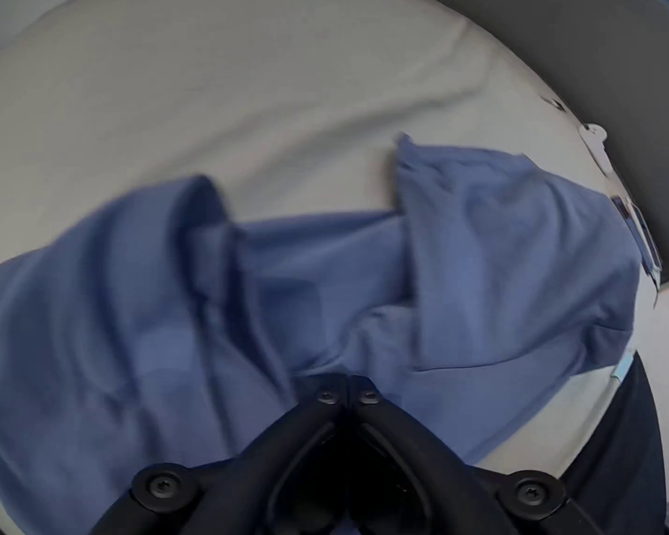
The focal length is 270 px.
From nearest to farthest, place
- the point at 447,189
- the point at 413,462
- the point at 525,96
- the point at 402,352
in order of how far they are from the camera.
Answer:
the point at 413,462, the point at 402,352, the point at 447,189, the point at 525,96

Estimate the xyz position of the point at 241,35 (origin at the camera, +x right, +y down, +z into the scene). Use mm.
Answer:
(-114, -265, 219)

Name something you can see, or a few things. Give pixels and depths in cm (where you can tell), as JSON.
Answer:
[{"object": "beige bed sheet", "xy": [219, 82], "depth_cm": 17.8}, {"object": "blue short-sleeved shirt", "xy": [205, 337]}]

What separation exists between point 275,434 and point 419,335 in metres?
0.095

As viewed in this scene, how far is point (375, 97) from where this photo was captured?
8.11 inches

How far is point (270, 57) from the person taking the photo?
20.6 cm

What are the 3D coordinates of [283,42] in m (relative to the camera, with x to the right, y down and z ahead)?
(-0.062, -0.249, 0.225)

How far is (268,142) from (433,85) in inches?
8.54

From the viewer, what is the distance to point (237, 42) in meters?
0.212

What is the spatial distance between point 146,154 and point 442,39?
522 mm

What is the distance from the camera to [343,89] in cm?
20.2

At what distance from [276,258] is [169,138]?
0.118 meters

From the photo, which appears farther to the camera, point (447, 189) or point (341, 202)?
point (447, 189)

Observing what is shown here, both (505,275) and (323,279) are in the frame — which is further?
(505,275)

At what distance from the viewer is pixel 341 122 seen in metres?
0.182

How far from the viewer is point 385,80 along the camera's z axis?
0.224 metres

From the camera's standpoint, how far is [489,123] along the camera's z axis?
24.2 centimetres

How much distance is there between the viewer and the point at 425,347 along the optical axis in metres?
0.135
